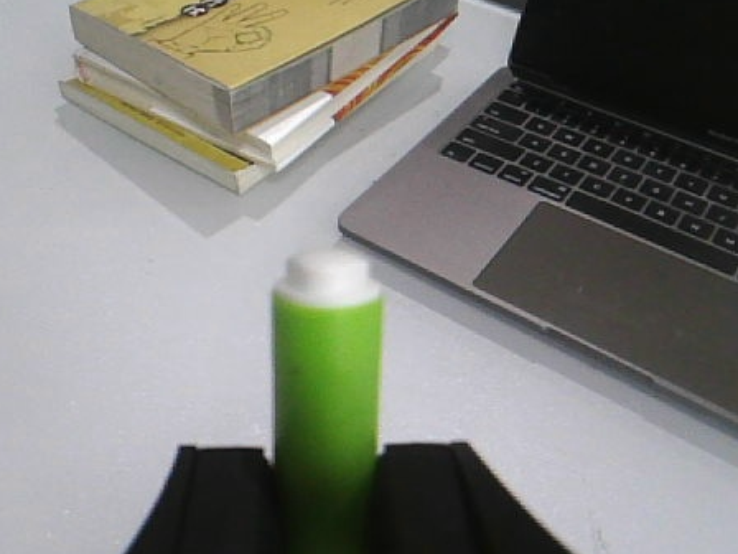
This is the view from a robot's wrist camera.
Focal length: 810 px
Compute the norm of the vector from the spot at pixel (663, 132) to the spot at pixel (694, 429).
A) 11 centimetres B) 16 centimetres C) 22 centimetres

C

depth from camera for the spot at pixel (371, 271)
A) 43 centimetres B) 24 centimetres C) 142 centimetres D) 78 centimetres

A

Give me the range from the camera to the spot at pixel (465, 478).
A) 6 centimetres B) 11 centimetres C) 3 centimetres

B

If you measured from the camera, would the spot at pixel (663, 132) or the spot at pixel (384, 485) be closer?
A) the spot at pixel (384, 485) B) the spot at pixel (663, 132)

A

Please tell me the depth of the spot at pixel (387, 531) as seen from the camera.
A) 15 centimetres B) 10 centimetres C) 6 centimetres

B

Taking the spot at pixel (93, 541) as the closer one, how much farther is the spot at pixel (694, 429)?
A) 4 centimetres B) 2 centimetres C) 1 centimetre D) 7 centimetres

D

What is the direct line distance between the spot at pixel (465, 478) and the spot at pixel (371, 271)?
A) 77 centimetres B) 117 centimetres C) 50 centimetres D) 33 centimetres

D

